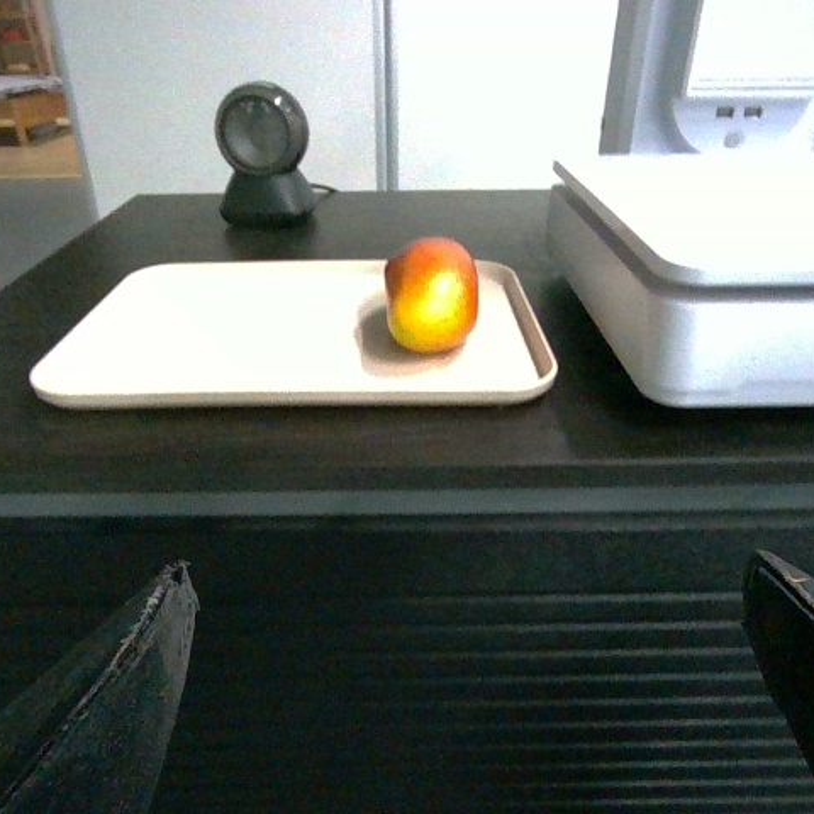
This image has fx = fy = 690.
What are the camera-frame x, y, z coordinates of the dark red mango, in centimeters? The axes are x right, y down, z forward. [1.7, -7.5, 40.2]
Measured from the camera, what are the coordinates of the round black scanner along x right, y down, z forward? Please use centimeters. [-13.9, -26.8, 68.1]
